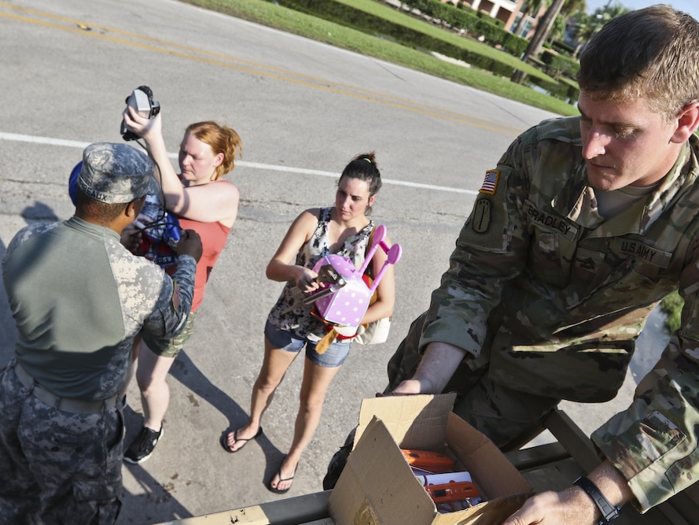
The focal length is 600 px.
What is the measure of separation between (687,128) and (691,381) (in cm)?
75

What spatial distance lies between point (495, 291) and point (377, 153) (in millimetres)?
7275

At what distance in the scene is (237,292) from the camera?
5.07 m

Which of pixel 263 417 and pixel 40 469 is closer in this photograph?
pixel 40 469

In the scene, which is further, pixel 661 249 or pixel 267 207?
pixel 267 207

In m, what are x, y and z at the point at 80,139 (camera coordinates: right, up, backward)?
(-2.68, 1.22, -6.04)

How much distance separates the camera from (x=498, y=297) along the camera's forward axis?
7.65ft

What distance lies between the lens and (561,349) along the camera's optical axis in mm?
2372

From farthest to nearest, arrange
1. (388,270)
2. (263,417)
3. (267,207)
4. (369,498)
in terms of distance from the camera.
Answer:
(267,207) > (263,417) > (388,270) > (369,498)

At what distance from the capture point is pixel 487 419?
2469mm

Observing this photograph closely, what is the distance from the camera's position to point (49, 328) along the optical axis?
2200 millimetres

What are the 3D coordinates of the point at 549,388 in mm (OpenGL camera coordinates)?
(795, -501, -2387)

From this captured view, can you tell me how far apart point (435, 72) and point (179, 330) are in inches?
692

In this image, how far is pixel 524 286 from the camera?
241 cm

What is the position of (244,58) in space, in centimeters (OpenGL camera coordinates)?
(-191, 372, -1099)

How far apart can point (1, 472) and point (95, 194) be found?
1.25 m

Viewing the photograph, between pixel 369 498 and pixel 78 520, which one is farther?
pixel 78 520

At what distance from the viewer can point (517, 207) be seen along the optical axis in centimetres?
231

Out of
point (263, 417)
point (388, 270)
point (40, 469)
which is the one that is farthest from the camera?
point (263, 417)

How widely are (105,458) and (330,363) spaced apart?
135 centimetres

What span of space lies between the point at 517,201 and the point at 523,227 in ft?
0.34

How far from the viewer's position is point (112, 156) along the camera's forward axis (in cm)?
221

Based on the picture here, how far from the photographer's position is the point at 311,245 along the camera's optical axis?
345 cm
